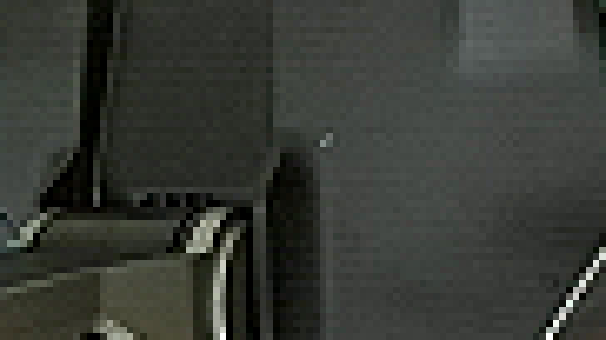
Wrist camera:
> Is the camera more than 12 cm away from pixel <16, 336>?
yes
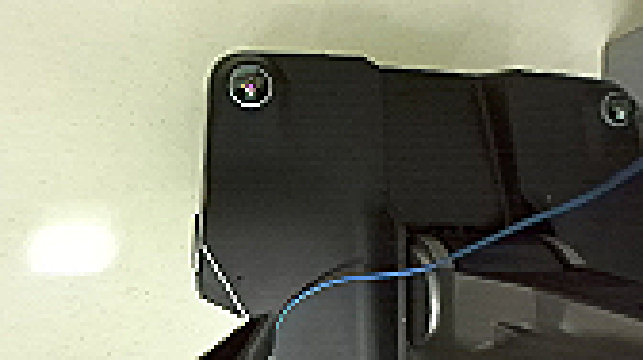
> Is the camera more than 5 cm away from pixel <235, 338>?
yes
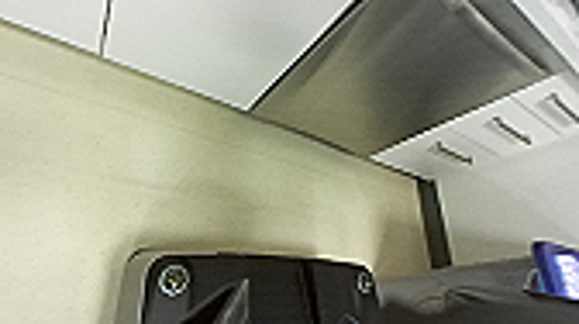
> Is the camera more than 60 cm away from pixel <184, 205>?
yes
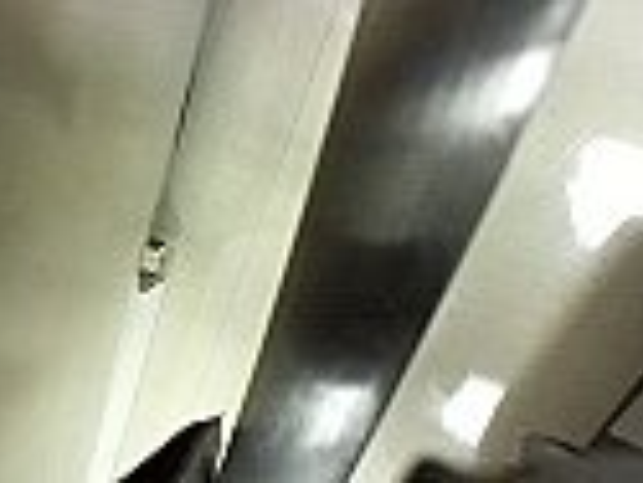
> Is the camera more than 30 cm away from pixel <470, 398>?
yes
